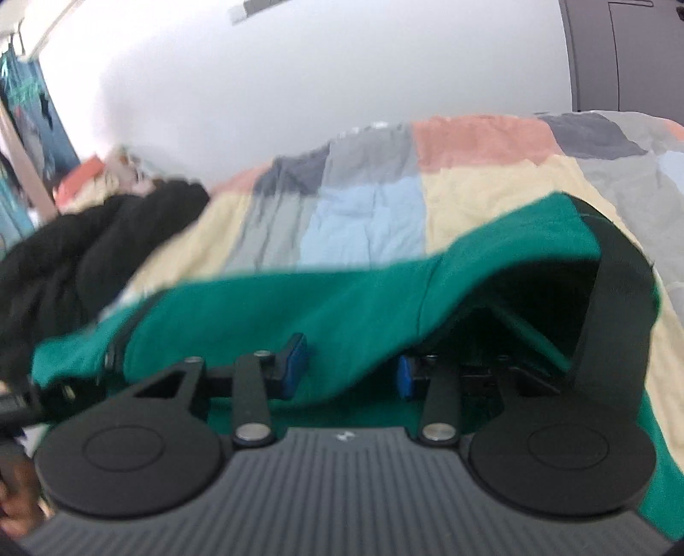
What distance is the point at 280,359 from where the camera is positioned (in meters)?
0.106

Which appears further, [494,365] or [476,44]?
[476,44]

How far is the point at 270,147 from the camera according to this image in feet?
5.437

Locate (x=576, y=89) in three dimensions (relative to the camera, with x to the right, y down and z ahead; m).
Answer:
(1.319, -1.033, 1.230)

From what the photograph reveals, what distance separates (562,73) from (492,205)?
5.989 ft

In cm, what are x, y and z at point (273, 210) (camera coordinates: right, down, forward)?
(-13.1, -10.3, 53.9)

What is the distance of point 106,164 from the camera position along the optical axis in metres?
1.447

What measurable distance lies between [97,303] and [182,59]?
1444mm

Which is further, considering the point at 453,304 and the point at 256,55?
the point at 256,55

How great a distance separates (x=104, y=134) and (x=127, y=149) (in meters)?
0.208

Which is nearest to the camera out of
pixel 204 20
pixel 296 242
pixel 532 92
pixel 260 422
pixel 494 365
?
pixel 260 422

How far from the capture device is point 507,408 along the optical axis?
61 millimetres

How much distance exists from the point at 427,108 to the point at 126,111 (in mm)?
1760

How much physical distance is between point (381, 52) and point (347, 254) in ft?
4.828

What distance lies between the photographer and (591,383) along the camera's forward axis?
0.064m

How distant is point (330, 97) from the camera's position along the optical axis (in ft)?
4.905

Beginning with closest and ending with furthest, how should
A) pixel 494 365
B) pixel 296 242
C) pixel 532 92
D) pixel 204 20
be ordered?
1. pixel 494 365
2. pixel 296 242
3. pixel 204 20
4. pixel 532 92

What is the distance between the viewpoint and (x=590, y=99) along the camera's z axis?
114.2 centimetres

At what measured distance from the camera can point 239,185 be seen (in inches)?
25.34

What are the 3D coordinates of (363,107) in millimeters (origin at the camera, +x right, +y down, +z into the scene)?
(84, -867, 1533)

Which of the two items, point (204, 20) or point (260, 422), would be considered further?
point (204, 20)

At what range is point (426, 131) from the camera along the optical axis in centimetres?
49.9

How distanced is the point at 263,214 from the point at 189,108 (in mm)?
1414
